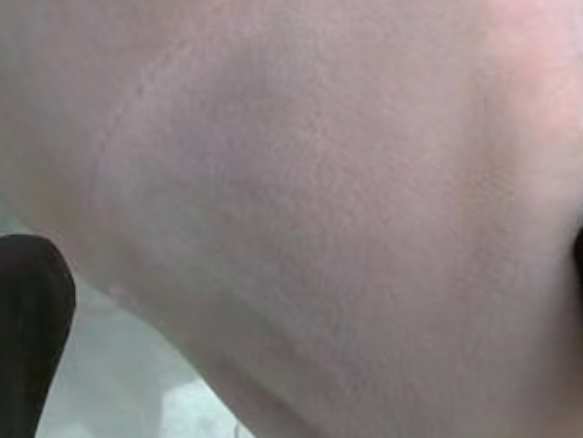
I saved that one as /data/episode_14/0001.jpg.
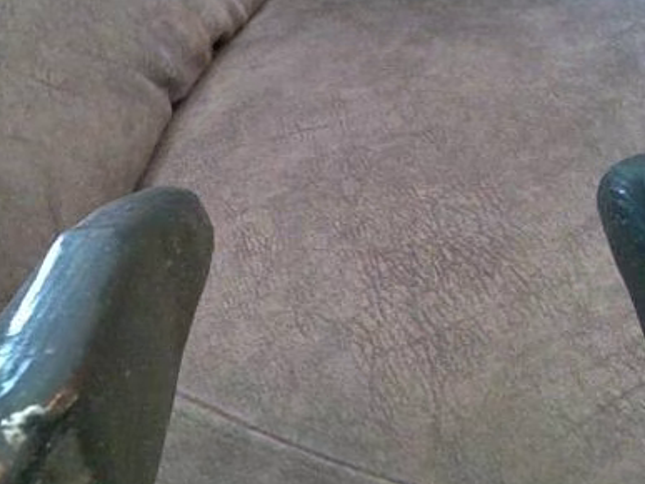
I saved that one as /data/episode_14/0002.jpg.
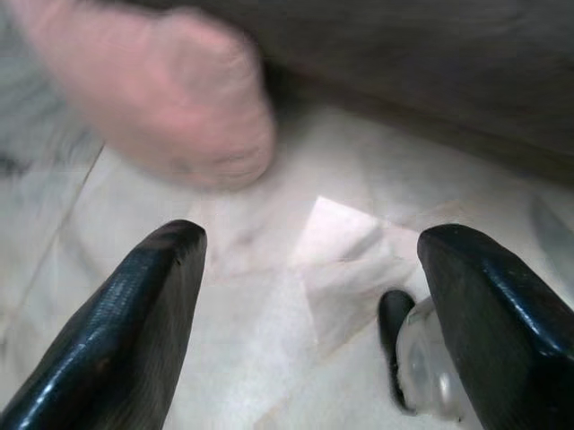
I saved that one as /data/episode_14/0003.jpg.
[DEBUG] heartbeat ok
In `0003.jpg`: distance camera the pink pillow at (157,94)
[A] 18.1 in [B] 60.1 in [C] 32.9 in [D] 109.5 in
[A] 18.1 in

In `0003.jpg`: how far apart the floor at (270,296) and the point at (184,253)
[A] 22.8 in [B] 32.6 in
[A] 22.8 in

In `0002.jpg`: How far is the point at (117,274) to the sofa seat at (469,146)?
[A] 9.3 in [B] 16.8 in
[A] 9.3 in

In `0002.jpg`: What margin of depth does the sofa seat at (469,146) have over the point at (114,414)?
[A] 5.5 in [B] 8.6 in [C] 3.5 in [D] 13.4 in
[B] 8.6 in

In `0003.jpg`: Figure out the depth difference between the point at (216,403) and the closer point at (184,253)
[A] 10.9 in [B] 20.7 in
[B] 20.7 in

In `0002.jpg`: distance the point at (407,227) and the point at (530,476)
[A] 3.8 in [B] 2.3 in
[A] 3.8 in

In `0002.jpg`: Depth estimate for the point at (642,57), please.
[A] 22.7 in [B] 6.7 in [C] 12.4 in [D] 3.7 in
[C] 12.4 in

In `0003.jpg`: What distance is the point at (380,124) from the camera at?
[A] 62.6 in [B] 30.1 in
[B] 30.1 in

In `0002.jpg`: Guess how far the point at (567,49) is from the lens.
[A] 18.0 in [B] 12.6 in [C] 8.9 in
[B] 12.6 in

